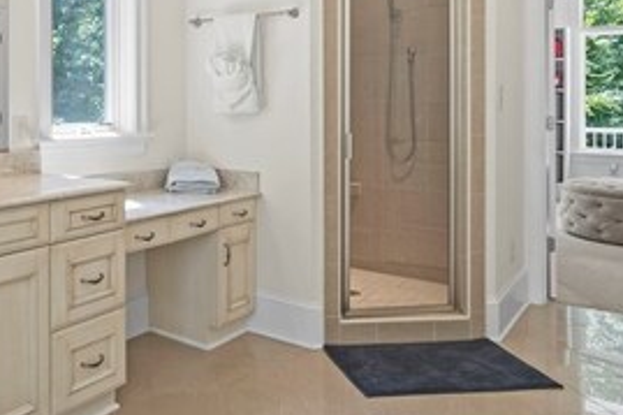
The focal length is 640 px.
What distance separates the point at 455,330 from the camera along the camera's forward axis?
375 centimetres

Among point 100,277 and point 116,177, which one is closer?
point 100,277

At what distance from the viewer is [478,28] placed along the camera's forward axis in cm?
358

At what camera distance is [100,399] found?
2620 millimetres

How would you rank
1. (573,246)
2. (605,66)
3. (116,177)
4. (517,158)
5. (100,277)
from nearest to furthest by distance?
1. (100,277)
2. (116,177)
3. (517,158)
4. (573,246)
5. (605,66)

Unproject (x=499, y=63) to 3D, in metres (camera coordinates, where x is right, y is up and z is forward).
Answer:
(0.98, 0.81, 3.71)

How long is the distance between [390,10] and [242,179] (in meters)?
1.39

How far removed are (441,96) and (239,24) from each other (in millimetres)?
1344

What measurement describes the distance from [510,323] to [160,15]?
260cm

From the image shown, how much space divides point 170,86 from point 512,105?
78.0 inches

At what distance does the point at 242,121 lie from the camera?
138 inches

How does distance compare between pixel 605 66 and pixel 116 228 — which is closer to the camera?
pixel 116 228

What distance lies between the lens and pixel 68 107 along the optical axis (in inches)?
119

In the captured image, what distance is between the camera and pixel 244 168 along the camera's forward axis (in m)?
3.55

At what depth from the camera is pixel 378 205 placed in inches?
179

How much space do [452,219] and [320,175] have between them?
85 cm

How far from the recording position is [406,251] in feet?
14.7

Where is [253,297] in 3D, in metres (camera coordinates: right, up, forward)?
(-0.34, -0.47, 3.58)

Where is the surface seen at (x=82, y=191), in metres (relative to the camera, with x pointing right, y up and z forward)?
(-0.84, 0.05, 2.25)

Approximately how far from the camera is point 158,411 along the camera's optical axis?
2.70 metres

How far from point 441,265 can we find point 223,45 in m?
1.92

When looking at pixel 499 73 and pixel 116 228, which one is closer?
pixel 116 228

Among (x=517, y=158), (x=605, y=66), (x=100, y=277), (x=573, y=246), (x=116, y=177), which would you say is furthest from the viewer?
(x=605, y=66)
